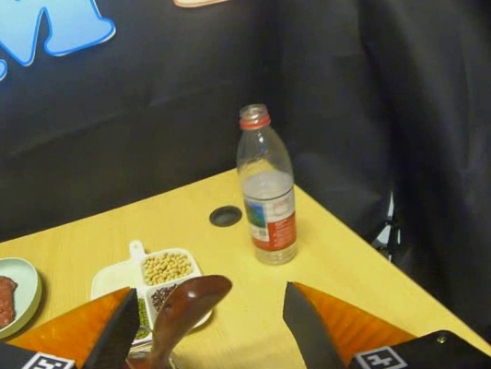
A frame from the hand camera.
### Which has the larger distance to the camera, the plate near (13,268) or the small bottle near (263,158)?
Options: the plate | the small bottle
the plate

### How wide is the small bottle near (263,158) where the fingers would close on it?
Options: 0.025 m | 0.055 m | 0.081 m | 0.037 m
0.055 m

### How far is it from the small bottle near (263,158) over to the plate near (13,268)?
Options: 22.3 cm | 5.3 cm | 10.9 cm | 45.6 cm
45.6 cm

